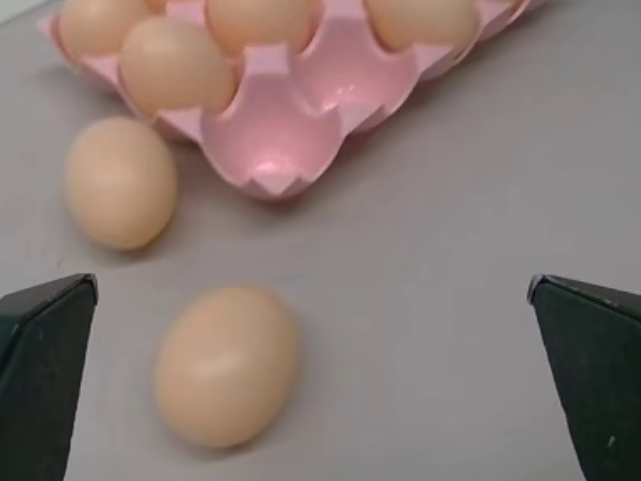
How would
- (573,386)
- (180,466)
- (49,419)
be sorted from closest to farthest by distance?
(49,419) → (573,386) → (180,466)

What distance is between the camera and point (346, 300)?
21.1 cm

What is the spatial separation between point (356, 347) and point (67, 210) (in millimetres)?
111

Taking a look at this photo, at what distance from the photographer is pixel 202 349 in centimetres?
16.0

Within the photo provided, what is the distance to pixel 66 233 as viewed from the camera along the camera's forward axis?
217 mm

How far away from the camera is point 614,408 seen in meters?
0.085

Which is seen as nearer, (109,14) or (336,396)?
(336,396)

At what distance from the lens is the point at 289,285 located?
0.213 metres

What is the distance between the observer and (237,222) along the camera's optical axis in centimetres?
23.0

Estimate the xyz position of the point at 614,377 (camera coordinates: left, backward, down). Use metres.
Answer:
(-0.037, -0.085, 0.017)

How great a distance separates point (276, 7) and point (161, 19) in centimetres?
4.6

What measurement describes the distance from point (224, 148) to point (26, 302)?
0.505 ft

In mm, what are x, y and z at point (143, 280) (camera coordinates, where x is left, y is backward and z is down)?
(57, -208, 13)

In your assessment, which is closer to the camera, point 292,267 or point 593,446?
point 593,446

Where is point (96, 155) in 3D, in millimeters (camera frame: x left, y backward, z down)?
(69, -199, -26)

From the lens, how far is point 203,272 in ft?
0.699

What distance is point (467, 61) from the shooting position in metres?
0.311

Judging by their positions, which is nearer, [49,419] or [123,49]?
[49,419]

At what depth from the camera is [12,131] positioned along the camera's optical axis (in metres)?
0.250

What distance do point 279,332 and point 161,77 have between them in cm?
10.7

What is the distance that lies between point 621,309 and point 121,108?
0.728 ft

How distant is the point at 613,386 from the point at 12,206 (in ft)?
0.662

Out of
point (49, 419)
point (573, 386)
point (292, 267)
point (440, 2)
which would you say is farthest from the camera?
point (440, 2)
